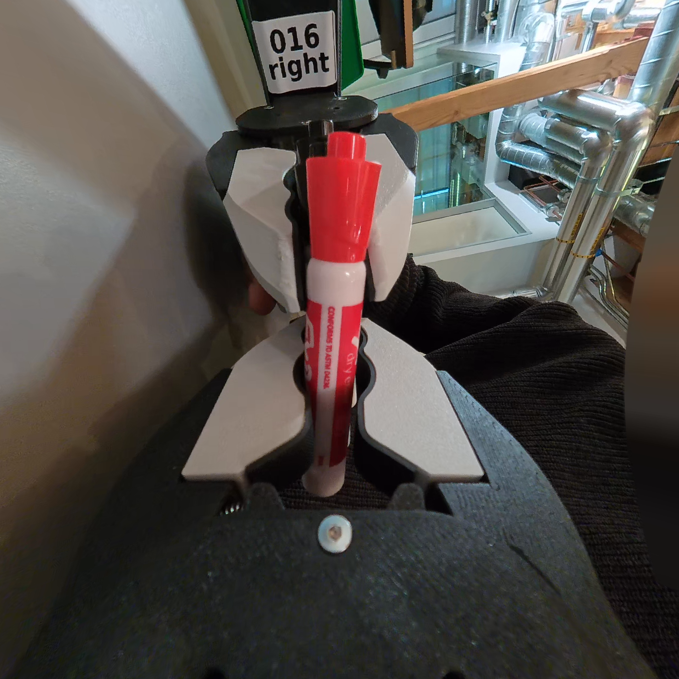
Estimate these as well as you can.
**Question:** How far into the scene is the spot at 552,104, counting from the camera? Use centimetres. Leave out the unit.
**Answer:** 243.2

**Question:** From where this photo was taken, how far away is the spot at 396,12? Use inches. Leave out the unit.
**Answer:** 47.1

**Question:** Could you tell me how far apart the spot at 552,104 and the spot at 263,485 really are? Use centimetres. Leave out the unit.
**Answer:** 362.5

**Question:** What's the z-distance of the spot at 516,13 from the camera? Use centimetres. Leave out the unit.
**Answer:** 317.1

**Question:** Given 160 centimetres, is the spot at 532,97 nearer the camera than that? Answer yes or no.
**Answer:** No

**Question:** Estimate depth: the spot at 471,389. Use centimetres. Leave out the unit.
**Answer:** 29.6

